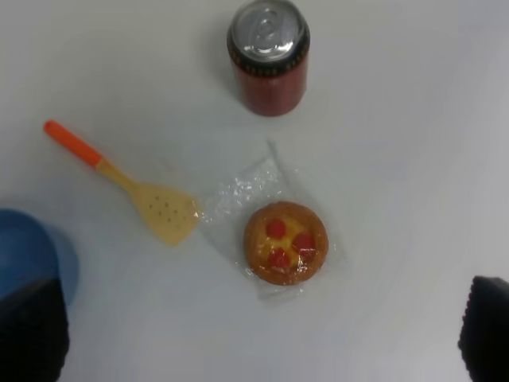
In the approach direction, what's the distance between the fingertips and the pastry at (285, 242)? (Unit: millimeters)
About 262 mm along the axis.
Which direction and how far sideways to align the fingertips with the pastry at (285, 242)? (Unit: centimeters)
From here, 3.1 cm to the right.
